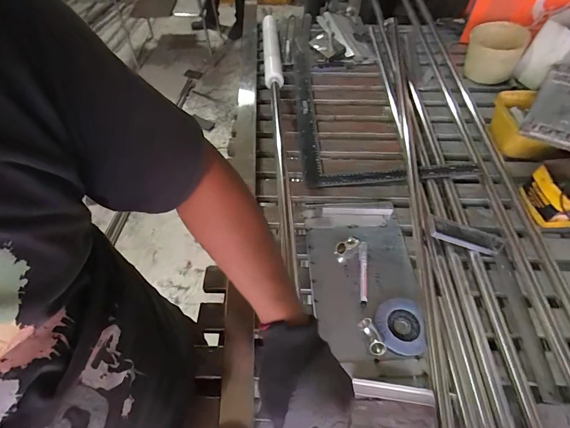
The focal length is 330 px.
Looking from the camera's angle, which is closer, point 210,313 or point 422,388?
point 422,388

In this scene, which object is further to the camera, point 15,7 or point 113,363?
point 113,363

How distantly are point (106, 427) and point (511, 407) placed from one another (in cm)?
54.9

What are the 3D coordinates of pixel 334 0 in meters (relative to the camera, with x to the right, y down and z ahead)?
(0.294, -1.267, 1.942)

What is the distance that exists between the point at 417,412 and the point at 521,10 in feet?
3.681

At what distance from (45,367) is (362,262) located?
0.518 metres

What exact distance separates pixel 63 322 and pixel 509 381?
619mm

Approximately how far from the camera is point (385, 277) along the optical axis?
0.629m

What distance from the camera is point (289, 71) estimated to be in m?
1.100

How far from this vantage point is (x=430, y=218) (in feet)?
1.991

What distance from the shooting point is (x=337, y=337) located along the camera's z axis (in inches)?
21.76

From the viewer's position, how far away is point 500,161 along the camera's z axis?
0.816 metres

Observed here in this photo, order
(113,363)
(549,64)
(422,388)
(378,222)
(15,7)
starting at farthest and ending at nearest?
1. (549,64)
2. (378,222)
3. (422,388)
4. (113,363)
5. (15,7)

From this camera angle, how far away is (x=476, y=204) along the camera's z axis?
0.740 m

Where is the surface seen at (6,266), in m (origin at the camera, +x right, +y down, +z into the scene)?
(-0.183, 0.035, 0.216)

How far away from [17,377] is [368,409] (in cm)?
45.1

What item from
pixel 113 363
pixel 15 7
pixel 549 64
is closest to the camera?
pixel 15 7

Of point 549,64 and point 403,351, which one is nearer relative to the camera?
point 403,351

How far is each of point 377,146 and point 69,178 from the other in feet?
2.436

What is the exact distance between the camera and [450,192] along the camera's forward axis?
0.742 m

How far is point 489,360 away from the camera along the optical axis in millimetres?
532

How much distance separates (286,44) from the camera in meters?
1.162

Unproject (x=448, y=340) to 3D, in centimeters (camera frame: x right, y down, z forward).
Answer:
(27.4, 21.2, 54.9)
